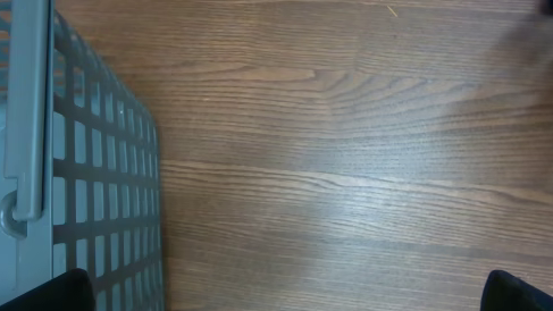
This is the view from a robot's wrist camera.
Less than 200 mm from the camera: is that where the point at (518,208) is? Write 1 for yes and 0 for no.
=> 0
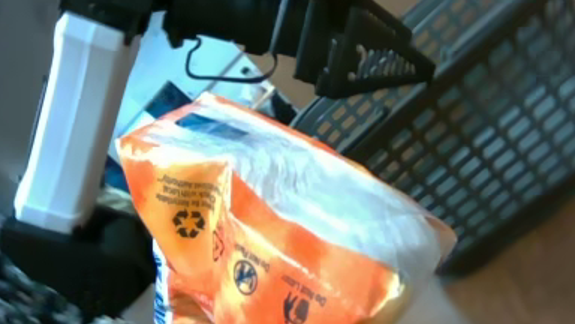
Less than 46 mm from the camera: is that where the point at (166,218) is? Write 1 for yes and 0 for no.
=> 0
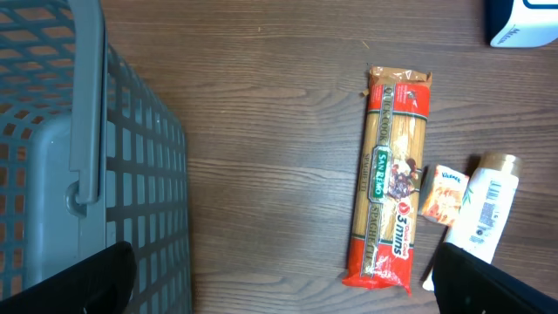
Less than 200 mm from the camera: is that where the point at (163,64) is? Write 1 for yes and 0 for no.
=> 0
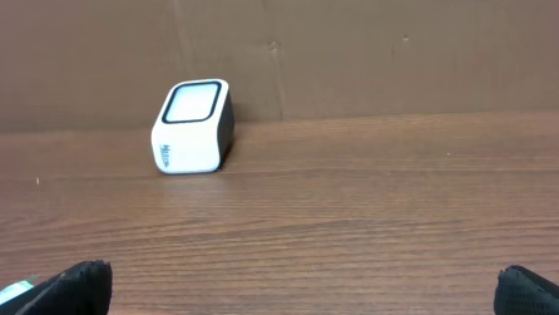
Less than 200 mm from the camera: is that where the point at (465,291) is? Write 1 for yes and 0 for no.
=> 0
